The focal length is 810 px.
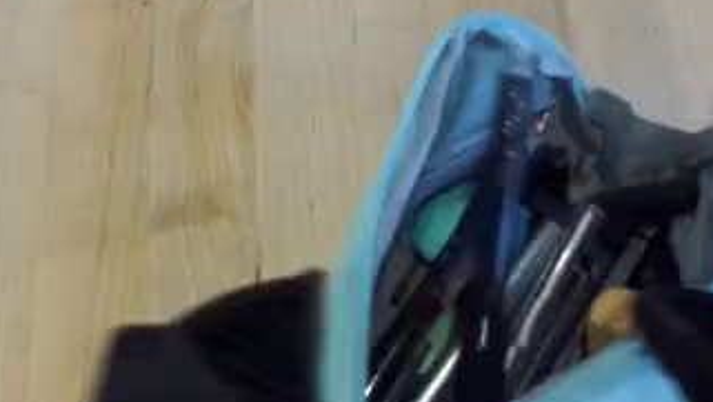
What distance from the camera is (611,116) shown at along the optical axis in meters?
0.288

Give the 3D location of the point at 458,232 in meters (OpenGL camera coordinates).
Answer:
(0.035, -0.011, -0.283)

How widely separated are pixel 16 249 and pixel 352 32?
0.569 ft

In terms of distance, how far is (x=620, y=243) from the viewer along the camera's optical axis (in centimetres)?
28.8

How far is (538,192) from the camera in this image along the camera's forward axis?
0.957ft

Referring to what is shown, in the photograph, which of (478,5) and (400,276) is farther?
(478,5)

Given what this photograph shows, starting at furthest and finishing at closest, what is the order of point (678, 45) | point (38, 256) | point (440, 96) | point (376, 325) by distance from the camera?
1. point (678, 45)
2. point (38, 256)
3. point (376, 325)
4. point (440, 96)

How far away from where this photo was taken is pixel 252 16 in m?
0.371

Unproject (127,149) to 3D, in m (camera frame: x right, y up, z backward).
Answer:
(-0.100, 0.022, -0.348)

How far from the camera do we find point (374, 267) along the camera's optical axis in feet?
0.742

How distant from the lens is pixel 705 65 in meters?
0.347

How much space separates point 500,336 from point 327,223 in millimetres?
91

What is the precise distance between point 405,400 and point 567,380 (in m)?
0.070

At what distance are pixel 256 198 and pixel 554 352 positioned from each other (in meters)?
0.135

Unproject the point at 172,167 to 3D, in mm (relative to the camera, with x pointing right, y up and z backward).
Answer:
(-79, 14, -343)

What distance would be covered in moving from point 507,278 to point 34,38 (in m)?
0.247

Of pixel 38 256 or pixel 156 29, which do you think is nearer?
pixel 38 256

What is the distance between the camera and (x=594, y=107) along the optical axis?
0.945ft

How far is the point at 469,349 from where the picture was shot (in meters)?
0.268

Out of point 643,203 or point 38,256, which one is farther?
point 38,256

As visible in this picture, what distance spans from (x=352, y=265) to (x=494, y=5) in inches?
7.20

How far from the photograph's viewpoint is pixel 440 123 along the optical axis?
258mm

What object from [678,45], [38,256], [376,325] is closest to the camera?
[376,325]
